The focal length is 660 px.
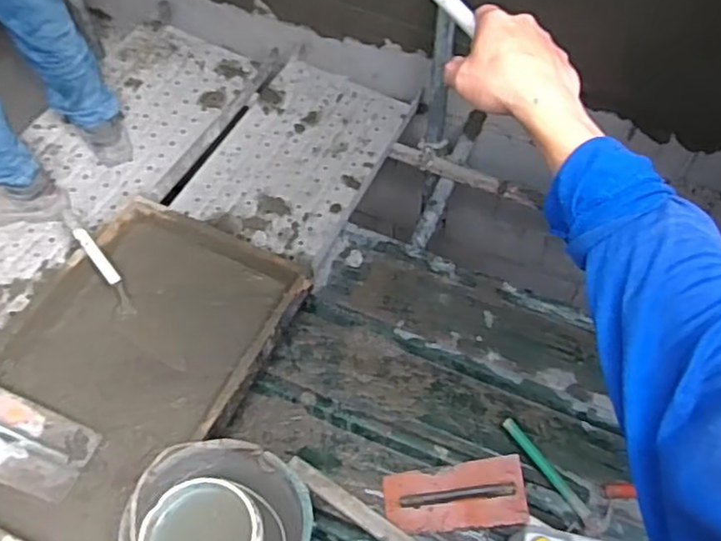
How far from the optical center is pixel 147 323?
155.3 cm

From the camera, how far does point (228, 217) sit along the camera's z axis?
1.772 metres

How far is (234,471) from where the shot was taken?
1.239 meters

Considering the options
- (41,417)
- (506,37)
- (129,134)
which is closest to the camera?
(506,37)

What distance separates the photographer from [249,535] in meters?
1.182

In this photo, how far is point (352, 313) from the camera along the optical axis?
5.700 feet

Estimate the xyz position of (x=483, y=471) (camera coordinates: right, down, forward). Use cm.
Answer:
(28.5, 46.6, 147.5)

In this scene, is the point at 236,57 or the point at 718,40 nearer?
the point at 718,40

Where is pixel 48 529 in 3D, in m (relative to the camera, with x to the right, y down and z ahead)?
(-0.603, 0.508, 1.318)

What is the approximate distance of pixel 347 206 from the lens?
180.3 centimetres

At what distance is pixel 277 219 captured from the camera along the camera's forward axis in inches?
69.72

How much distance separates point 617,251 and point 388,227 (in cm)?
257.9

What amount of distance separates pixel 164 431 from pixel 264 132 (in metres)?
0.913

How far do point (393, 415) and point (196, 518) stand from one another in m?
0.542

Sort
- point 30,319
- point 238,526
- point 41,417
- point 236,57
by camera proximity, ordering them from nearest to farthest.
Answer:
point 238,526
point 41,417
point 30,319
point 236,57

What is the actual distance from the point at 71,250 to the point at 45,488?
58.2cm

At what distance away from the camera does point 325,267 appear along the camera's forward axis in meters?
1.829

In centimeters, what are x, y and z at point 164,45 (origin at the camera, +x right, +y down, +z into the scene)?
(-58.7, -67.9, 211.7)

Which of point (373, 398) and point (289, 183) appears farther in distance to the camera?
point (289, 183)

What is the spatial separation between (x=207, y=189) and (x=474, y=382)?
0.872m

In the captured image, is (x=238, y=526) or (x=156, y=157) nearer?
(x=238, y=526)

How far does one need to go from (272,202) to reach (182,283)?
1.156 feet

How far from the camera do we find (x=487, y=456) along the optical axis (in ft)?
5.048
